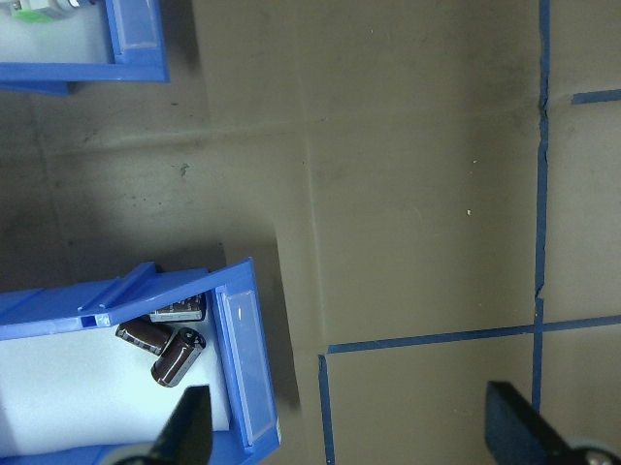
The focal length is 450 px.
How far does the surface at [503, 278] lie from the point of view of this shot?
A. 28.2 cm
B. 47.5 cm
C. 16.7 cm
B
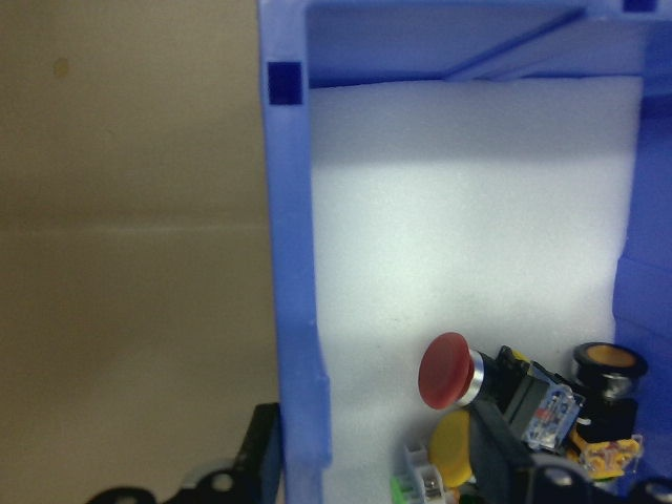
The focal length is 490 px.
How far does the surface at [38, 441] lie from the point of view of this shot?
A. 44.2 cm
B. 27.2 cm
B
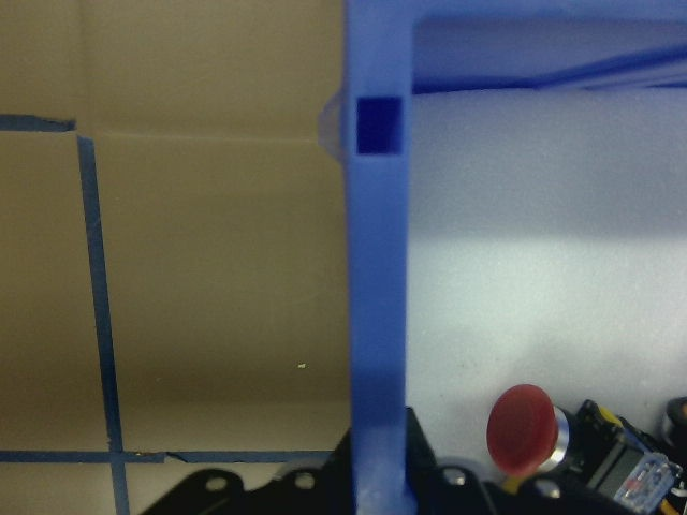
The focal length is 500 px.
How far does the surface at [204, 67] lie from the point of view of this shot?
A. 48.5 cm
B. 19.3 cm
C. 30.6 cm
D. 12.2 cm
C
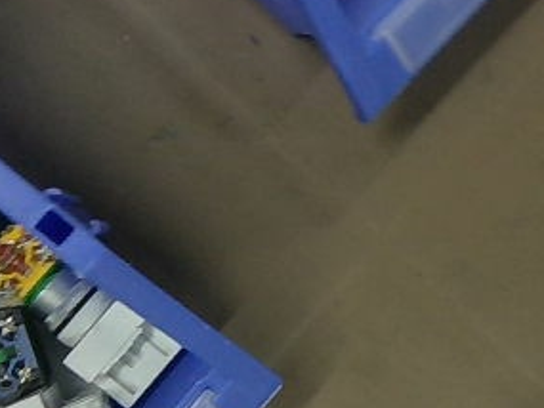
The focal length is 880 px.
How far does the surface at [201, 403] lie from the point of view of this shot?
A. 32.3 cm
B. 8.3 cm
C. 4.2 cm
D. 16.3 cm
A
